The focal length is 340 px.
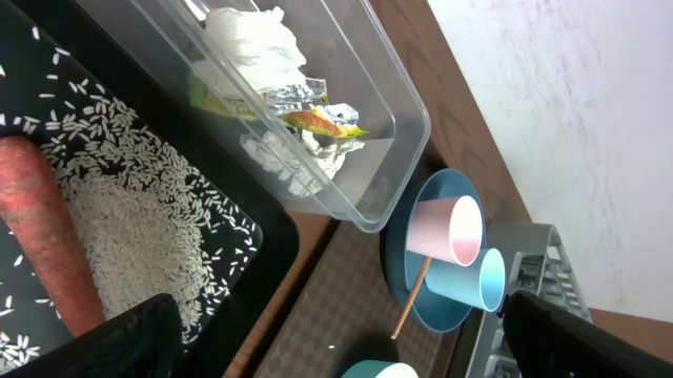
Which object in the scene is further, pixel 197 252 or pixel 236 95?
pixel 197 252

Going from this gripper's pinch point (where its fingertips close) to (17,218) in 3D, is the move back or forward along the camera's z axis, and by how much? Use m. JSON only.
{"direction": "forward", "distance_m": 0.077}

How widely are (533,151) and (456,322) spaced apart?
37.9cm

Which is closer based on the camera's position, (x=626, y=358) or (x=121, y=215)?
(x=626, y=358)

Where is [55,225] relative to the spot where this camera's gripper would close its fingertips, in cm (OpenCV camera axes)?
(-15.2, -1.5, 8.7)

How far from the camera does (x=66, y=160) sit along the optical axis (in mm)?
204

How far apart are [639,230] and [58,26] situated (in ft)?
3.008

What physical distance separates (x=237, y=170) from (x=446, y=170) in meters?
0.266

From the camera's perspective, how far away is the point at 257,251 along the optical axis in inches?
11.53

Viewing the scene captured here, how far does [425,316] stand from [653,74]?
43.6 centimetres

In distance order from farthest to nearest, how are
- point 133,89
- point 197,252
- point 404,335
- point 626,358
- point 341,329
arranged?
point 404,335
point 341,329
point 197,252
point 133,89
point 626,358

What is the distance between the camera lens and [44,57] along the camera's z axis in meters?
0.198

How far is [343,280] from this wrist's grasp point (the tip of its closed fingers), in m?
0.274

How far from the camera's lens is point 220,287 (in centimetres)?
27.0

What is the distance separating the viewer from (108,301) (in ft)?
0.701

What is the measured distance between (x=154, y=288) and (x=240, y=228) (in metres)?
0.076

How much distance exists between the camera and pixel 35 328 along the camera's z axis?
0.194 metres

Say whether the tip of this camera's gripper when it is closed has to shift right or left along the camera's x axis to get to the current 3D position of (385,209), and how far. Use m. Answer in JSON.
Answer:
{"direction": "right", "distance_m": 0.037}

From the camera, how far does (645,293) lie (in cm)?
83.2

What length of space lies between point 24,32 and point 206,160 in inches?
4.83

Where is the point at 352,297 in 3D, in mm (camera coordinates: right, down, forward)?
(15, 118, 372)

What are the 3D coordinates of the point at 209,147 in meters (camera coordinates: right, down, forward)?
(-0.098, -0.032, 0.258)

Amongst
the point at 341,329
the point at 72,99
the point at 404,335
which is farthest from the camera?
the point at 404,335

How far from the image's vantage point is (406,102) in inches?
11.89

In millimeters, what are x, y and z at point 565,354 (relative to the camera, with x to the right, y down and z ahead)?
(45, 33, 67)

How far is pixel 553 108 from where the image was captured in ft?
1.790

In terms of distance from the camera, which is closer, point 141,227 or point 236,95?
point 236,95
